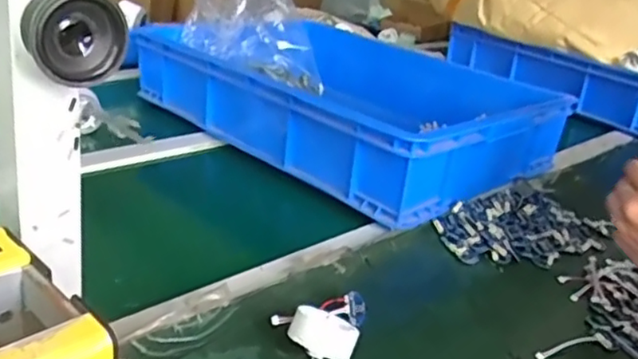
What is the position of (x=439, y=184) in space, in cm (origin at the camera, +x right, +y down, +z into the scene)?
(14.9, 0.6, 76.8)

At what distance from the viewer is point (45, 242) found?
15.96 inches

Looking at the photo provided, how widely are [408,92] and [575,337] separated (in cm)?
68.3

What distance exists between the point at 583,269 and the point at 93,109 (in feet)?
2.286

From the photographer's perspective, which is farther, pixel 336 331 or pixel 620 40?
pixel 620 40

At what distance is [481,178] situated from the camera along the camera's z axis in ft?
2.867

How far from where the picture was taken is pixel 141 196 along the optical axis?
1107 millimetres

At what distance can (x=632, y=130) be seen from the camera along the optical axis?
1.229m

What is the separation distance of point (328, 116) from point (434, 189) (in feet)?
0.514

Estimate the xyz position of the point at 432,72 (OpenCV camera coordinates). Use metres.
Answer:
(0.208, -0.195, 1.141)

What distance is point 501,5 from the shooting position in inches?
53.66

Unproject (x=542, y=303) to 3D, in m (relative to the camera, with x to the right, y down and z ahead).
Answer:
(0.232, 0.128, 0.645)

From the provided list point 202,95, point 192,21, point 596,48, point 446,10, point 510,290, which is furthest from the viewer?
point 446,10

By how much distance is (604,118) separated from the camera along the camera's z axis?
1274mm

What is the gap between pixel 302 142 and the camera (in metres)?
0.804

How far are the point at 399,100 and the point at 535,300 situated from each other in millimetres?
637

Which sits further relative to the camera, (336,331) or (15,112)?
(336,331)

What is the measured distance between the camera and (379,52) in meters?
1.202

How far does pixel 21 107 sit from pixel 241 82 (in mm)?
507

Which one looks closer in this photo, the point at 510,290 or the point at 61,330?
the point at 61,330

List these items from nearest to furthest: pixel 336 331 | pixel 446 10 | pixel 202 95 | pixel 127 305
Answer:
pixel 336 331, pixel 202 95, pixel 127 305, pixel 446 10

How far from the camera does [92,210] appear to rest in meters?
1.134

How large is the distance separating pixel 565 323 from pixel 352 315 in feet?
0.729
